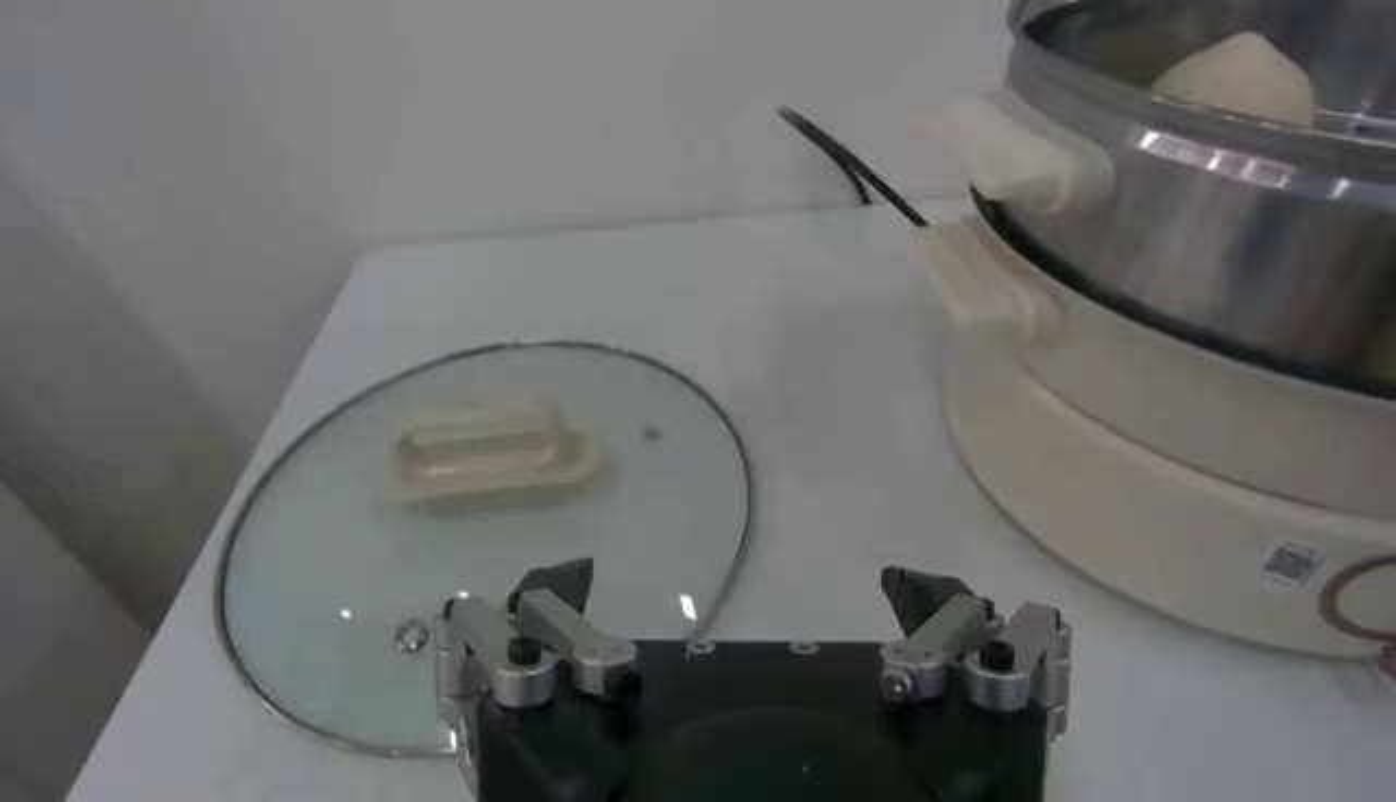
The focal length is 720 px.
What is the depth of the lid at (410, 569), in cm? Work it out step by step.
True size ≈ 28.4 cm
Endpoints: (229, 656), (725, 419)
Size in the image = √((725 − 229)² + (656 − 419)²) = 550 px
Depth = focal length × true size ÷ size in the image = 720 × 28.4 ÷ 550 = 37.2 cm
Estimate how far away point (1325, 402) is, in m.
0.25
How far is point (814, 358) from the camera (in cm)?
50.4
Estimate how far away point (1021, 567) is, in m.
0.37
